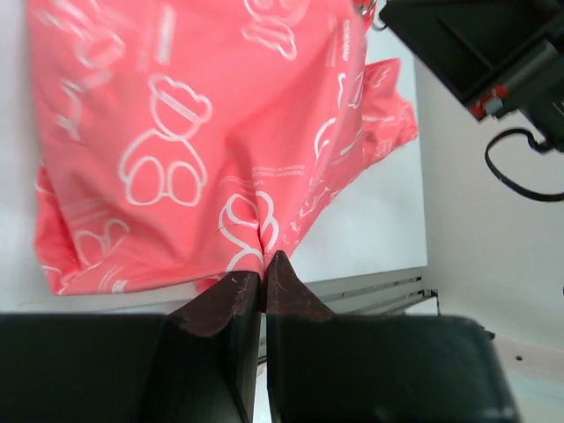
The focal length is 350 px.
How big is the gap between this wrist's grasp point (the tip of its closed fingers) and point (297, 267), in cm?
22.5

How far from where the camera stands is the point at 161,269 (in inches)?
7.24

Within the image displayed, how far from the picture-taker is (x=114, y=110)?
194 mm

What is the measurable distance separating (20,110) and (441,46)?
0.245 m

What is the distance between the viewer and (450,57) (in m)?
0.204

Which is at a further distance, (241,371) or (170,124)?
(170,124)

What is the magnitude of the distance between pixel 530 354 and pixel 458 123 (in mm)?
522

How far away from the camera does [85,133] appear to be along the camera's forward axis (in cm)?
19.2

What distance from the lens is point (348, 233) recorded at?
462 mm

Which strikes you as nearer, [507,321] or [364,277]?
[364,277]

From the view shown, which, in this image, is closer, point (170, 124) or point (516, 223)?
point (170, 124)

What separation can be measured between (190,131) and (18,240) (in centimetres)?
11.0

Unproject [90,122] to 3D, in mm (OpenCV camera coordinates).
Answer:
(-106, -54, 193)

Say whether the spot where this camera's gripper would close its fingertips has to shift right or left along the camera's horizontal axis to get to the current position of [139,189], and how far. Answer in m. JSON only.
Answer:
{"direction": "left", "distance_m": 0.069}

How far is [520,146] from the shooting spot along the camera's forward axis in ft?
2.217

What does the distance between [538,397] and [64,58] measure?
539 millimetres

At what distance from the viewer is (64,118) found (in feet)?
0.629

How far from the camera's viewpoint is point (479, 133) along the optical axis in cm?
72.3

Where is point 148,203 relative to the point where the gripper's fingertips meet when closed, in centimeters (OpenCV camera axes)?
(-6.4, -2.5, 3.6)

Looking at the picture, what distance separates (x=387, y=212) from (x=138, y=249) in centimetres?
46.4

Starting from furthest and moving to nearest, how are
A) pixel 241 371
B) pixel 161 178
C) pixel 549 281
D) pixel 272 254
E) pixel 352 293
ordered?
pixel 549 281 → pixel 352 293 → pixel 161 178 → pixel 272 254 → pixel 241 371

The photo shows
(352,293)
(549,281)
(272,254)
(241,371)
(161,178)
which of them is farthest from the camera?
(549,281)

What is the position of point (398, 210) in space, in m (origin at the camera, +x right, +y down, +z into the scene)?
(0.217, -0.013, 0.615)

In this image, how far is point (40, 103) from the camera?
0.623 ft

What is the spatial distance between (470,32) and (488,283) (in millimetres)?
652

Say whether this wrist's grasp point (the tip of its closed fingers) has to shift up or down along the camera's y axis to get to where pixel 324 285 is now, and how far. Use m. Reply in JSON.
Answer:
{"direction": "down", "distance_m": 0.064}

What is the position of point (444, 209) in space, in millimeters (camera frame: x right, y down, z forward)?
(373, -18, 765)
